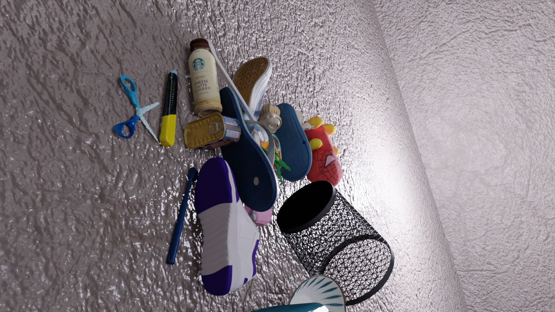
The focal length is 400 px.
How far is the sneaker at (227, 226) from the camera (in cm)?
73.6
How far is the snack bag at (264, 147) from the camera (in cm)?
97.4
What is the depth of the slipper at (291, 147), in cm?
104.5
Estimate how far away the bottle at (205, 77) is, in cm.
83.2
